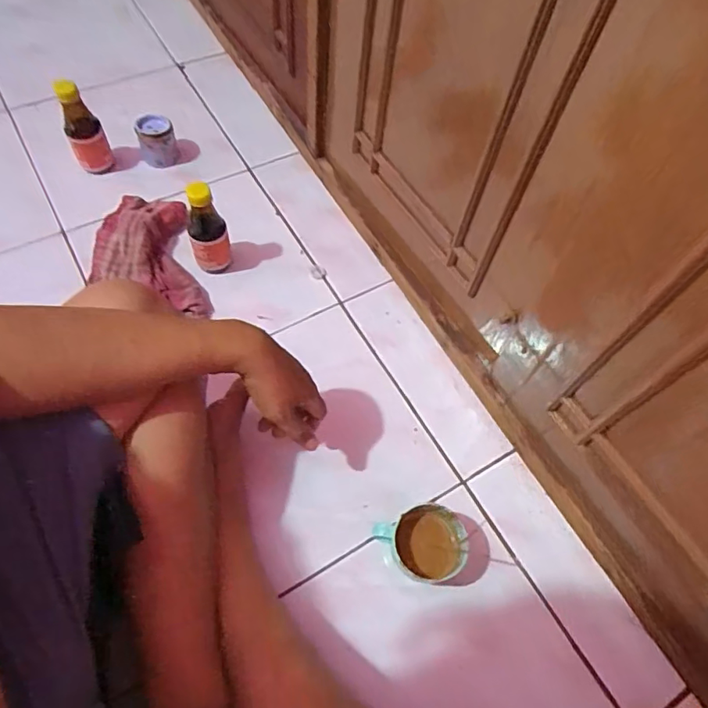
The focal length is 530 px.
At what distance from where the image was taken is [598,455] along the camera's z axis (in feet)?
1.82

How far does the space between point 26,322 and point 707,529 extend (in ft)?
2.02

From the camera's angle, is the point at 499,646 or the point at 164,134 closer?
the point at 499,646

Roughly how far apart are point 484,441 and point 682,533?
24.3 centimetres

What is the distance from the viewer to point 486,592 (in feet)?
1.98

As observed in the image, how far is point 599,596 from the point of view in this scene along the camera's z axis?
61.3 cm

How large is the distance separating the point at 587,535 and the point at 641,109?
45.7 cm

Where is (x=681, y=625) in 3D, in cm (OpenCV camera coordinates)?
(33.0, 27.4, 53.8)

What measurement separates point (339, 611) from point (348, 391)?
0.865ft

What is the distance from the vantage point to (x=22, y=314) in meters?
0.43

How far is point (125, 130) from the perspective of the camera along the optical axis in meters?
1.16

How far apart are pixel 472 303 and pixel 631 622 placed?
0.41m

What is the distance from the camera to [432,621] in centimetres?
58.1

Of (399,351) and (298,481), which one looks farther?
(399,351)

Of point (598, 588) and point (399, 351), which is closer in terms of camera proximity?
point (598, 588)

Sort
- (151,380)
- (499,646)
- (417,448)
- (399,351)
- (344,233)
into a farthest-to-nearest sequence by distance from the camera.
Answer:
(344,233) > (399,351) > (417,448) > (499,646) > (151,380)

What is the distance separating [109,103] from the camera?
3.802 ft

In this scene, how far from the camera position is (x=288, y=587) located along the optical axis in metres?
0.59

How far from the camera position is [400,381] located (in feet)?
2.42

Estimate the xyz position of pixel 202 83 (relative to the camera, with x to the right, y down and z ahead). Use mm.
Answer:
(-337, -604, 1190)

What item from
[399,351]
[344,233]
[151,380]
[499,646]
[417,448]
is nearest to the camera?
[151,380]

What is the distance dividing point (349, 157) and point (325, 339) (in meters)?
0.34

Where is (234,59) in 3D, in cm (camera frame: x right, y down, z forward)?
(-25.2, -62.1, 112.6)
